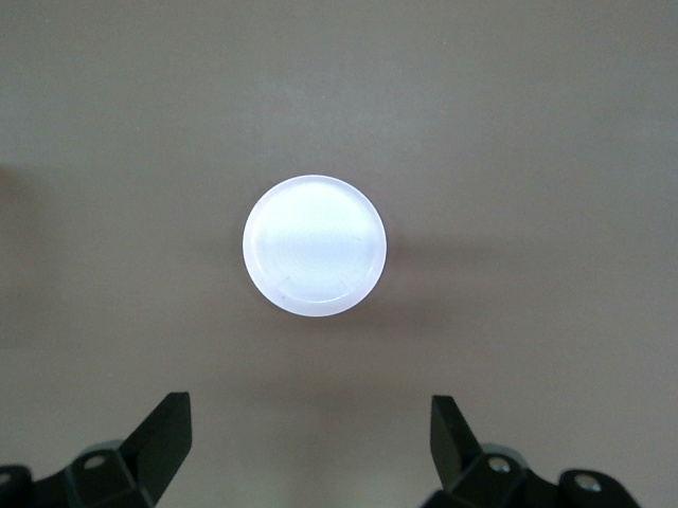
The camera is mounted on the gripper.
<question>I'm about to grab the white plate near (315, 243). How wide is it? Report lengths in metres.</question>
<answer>~0.185 metres</answer>
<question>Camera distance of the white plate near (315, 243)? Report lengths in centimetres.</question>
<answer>~54.4 centimetres</answer>
